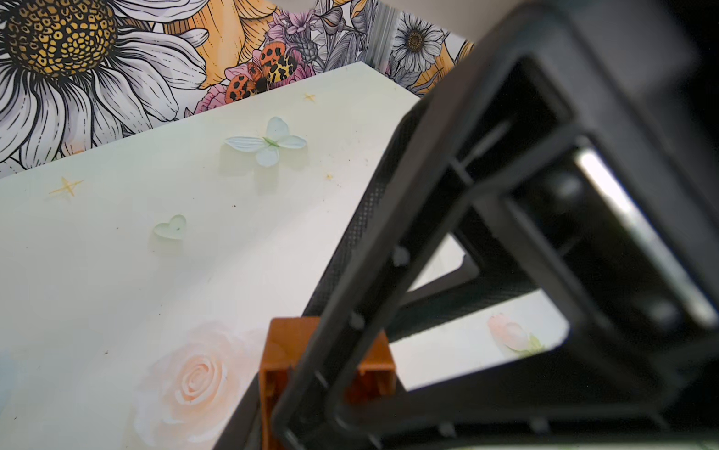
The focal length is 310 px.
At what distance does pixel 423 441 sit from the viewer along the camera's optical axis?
0.07m

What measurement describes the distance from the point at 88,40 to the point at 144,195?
17.3cm

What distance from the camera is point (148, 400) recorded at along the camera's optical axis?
23.6cm

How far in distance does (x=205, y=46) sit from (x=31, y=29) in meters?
0.19

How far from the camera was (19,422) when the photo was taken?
20.7 centimetres

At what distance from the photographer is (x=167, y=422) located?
9.10 inches

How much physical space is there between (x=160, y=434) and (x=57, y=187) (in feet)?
0.98

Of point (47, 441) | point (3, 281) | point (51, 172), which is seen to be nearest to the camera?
point (47, 441)

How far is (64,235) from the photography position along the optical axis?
0.30m

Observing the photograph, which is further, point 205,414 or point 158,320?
point 158,320

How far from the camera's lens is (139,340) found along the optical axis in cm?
25.9

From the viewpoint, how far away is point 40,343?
23.8 centimetres

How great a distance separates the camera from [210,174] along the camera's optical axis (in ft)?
1.30

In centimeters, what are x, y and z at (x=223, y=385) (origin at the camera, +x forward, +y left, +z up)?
(25.6, 11.7, -12.7)

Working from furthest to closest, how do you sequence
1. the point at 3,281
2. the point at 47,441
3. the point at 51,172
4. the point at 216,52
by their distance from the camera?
1. the point at 216,52
2. the point at 51,172
3. the point at 3,281
4. the point at 47,441

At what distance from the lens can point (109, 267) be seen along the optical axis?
29.1cm

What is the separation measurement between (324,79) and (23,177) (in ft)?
1.63

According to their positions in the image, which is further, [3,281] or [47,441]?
[3,281]

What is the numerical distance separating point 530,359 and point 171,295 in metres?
0.32

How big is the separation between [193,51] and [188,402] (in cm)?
41.7

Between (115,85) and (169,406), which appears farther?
(115,85)

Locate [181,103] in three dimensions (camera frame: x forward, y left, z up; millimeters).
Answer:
(445, 277, 176)

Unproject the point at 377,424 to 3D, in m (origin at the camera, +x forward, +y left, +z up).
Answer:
(0.065, -0.003, -0.038)
